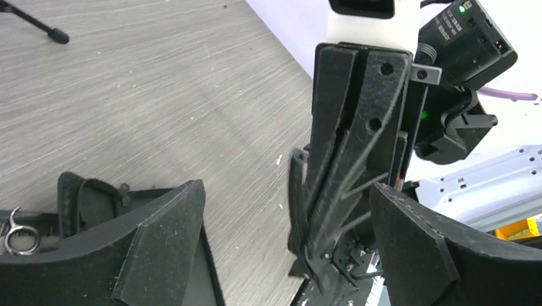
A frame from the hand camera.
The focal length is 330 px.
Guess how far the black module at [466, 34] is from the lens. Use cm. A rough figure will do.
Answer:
22
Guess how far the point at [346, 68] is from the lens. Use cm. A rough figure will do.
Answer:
19
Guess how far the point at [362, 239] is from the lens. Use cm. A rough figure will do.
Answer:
58
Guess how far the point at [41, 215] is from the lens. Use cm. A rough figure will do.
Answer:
34
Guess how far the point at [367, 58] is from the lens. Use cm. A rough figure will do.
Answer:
19
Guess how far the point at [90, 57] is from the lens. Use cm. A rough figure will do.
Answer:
46
